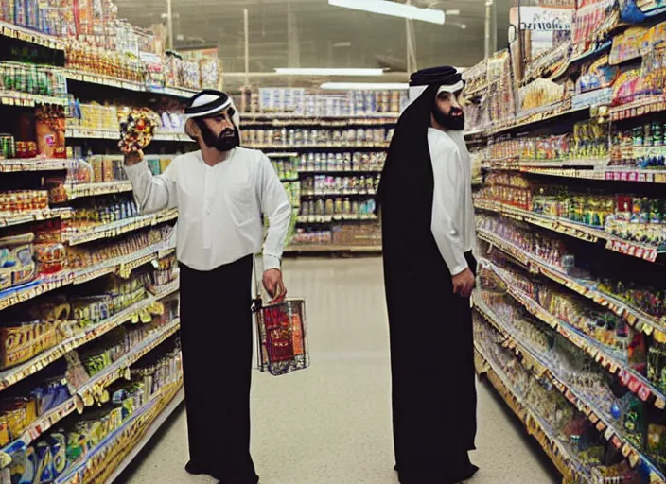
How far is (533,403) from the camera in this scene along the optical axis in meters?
3.64

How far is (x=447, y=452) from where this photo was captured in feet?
10.5

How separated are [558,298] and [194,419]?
1795 mm

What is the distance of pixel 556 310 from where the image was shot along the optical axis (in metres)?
3.27

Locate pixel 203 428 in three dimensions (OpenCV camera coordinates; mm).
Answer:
(-605, 876, 3326)

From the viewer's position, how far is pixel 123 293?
3.69 meters

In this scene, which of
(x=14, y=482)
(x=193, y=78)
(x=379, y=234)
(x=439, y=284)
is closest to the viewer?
(x=14, y=482)

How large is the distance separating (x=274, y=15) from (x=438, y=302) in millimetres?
9374

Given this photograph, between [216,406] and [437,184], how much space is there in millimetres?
1425

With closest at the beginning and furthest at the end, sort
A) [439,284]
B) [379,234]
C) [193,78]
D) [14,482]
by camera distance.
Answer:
[14,482], [439,284], [193,78], [379,234]

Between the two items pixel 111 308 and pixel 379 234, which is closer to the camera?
pixel 111 308

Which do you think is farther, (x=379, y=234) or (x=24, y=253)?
(x=379, y=234)

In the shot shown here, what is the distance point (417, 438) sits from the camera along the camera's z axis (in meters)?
3.18

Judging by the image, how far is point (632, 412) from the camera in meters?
2.54

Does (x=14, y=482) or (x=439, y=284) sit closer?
(x=14, y=482)

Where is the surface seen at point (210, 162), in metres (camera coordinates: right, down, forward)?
(-0.56, -0.37, 3.27)

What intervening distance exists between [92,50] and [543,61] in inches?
88.7

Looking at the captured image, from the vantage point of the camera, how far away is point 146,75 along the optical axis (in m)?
4.00

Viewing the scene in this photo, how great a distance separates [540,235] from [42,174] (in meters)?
2.38

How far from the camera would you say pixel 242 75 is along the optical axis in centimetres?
1132

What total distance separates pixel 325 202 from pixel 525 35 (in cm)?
674

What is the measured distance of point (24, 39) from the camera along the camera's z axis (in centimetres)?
259

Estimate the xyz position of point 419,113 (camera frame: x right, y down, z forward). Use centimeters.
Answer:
(37, -55, 306)
